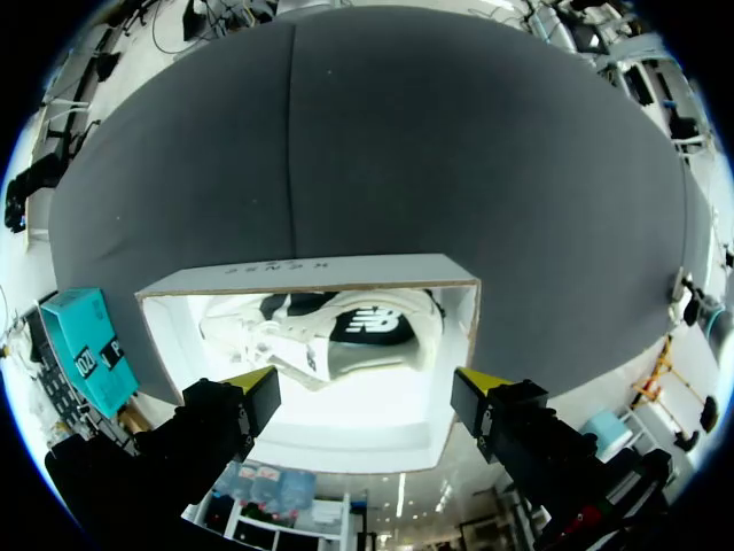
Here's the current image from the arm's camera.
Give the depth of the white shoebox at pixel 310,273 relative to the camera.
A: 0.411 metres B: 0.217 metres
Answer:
B: 0.217 metres
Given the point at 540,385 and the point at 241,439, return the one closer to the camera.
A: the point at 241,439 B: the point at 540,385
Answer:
A: the point at 241,439
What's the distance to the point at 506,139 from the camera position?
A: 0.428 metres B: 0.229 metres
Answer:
B: 0.229 metres
